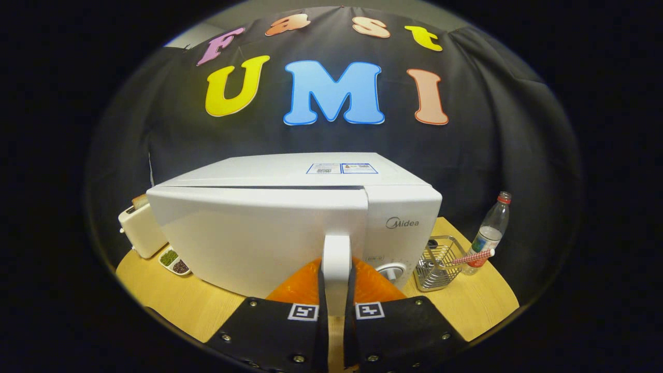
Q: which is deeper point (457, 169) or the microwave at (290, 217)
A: Point (457, 169)
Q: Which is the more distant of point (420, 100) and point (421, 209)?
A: Point (420, 100)
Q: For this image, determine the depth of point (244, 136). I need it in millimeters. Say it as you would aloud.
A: Five hundred twenty-one millimetres
